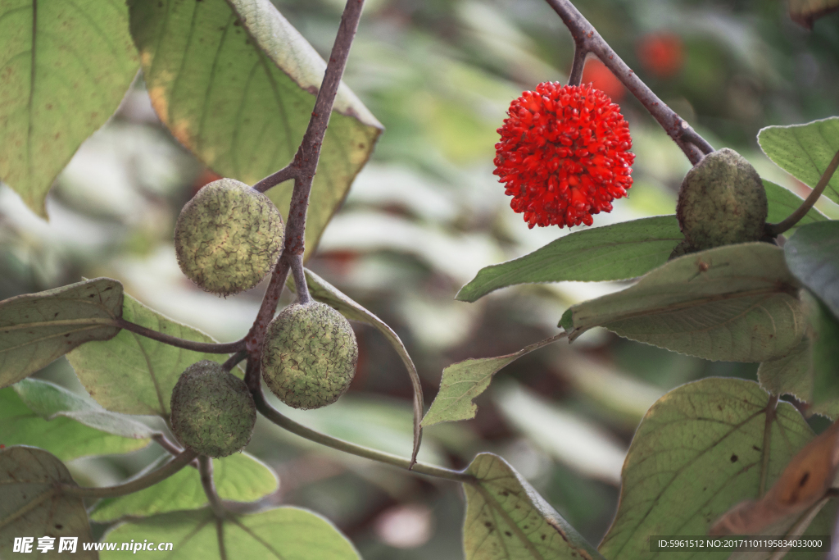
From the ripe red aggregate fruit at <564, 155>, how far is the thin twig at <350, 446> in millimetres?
70
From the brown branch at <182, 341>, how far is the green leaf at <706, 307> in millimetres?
94
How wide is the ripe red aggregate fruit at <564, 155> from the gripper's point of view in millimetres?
27
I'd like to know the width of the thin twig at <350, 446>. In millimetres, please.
2
